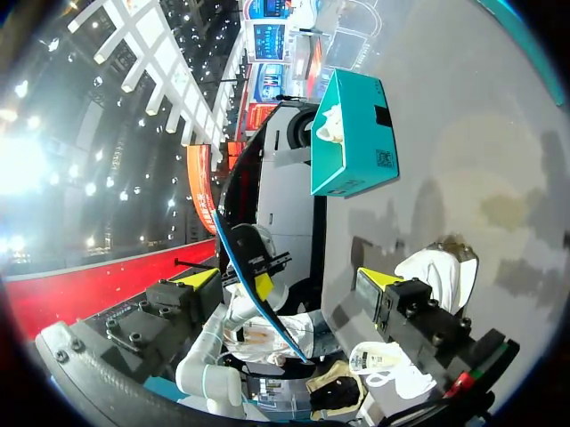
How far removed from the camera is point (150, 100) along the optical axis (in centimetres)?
397.4

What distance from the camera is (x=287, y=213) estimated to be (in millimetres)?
2676

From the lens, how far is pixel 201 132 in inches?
258.67

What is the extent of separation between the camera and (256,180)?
108.33 inches

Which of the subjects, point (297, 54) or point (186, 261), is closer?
point (297, 54)

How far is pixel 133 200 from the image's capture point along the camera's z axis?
418.2 centimetres

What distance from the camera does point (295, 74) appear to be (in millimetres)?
5307

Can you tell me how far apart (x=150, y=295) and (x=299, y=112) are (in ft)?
10.541

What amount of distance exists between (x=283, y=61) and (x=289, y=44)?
38.93 inches

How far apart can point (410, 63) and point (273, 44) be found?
7567mm

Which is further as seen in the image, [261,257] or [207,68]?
[207,68]

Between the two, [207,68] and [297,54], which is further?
[207,68]

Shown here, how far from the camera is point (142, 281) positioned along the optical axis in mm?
4126

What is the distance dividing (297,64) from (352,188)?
6418 millimetres

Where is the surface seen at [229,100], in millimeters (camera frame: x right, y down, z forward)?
(-2526, -4431, 6823)

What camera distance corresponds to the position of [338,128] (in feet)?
1.810

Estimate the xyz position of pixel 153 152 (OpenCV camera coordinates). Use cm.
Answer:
(-436.7, -168.8, 478.0)
